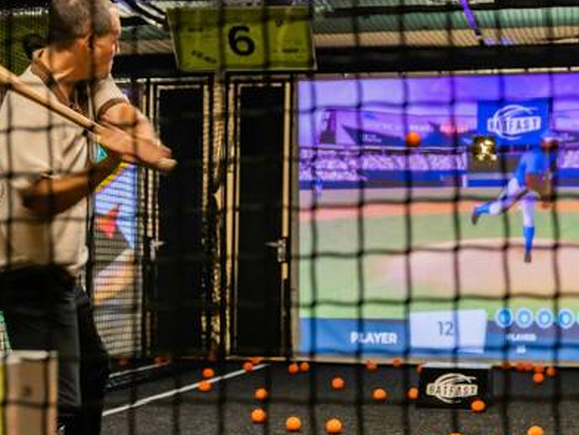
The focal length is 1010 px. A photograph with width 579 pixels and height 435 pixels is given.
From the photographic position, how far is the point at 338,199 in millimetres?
7321

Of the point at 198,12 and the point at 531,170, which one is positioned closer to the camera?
the point at 198,12

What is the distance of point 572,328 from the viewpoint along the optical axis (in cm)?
694

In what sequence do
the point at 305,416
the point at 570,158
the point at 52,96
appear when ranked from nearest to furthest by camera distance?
the point at 52,96 < the point at 305,416 < the point at 570,158

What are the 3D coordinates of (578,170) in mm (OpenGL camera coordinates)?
(2006, 328, -6925)

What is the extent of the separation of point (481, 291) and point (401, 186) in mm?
944

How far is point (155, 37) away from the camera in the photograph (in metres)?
7.66

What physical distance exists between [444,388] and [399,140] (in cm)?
280

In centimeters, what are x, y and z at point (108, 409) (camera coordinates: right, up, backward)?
(-90, -95, -502)

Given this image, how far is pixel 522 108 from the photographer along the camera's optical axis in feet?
22.9

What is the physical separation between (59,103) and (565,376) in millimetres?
5107

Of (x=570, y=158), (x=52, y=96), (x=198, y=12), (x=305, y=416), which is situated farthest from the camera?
(x=570, y=158)

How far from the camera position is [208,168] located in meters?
6.45

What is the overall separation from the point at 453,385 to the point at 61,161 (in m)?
2.92

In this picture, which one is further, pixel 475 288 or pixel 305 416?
pixel 475 288

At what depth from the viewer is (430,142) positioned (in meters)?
7.14

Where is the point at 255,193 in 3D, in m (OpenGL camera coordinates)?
(-0.26, 0.18, -7.67)

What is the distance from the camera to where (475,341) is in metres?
7.12

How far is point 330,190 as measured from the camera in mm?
7338

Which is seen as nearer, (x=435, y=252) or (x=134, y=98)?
(x=134, y=98)

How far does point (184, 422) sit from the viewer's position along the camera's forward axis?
461 cm

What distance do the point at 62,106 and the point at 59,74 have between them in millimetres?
273

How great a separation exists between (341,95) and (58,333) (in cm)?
514
